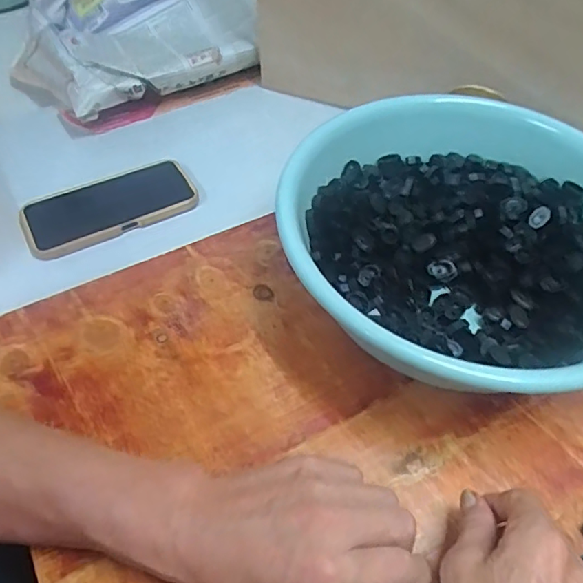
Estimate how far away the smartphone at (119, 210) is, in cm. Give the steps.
Opposite edges: (25, 238), (193, 184)
Physical span across the line of sight ≈ 18.4 cm
Span in pixels = √((193 - 25)² + (238 - 184)²) = 176 px
Focal length ≈ 530 px
Depth = focal length × physical span / span in pixels = 530 × 18.4 / 176 = 55.4 cm
